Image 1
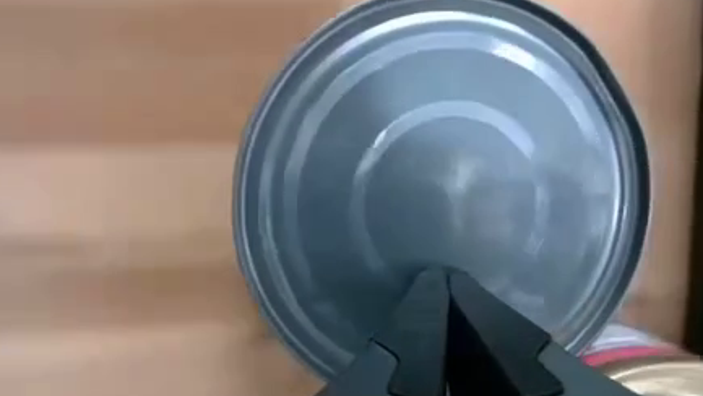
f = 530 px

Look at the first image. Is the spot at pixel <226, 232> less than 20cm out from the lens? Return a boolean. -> True
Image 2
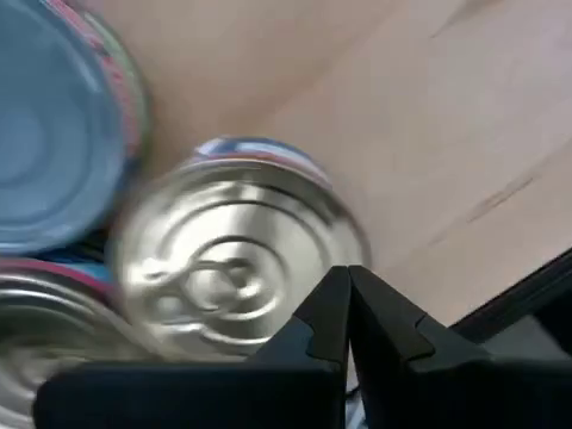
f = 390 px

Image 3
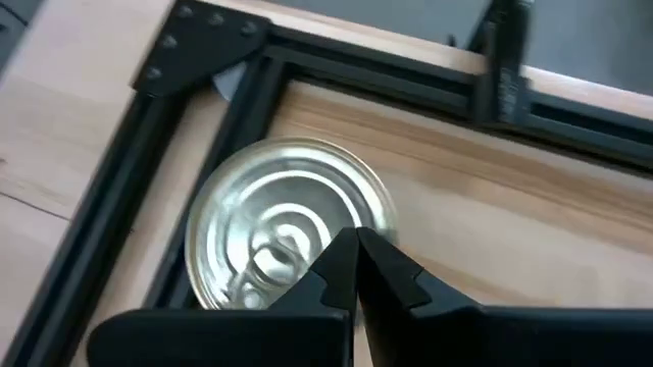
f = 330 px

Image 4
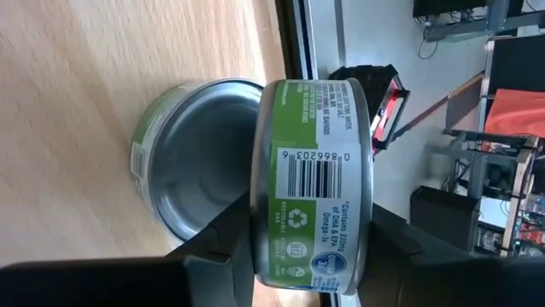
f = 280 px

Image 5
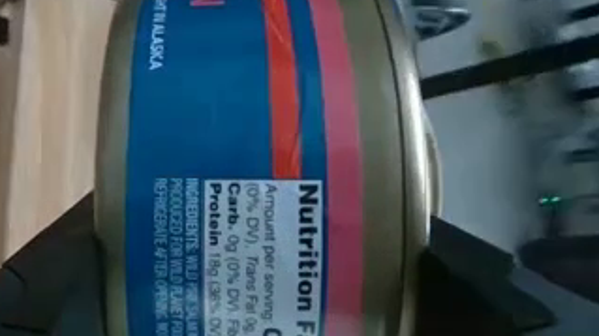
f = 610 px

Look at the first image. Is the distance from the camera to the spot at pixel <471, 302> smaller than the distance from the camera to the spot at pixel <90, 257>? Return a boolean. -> True
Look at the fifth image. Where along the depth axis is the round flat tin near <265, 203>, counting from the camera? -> 8.2cm.
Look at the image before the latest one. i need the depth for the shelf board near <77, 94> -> 11.8cm.
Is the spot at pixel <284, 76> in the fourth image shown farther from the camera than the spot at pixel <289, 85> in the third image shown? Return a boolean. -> True
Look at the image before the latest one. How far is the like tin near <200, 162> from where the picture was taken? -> 12.3cm.
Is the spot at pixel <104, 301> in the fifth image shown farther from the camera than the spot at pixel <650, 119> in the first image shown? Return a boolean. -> False
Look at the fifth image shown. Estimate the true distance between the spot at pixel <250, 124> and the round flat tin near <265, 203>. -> 1.1cm.
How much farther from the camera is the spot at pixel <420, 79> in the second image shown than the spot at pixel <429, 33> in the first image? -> 4.6cm.
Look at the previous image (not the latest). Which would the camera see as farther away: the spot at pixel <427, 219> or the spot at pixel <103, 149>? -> The spot at pixel <427, 219>.
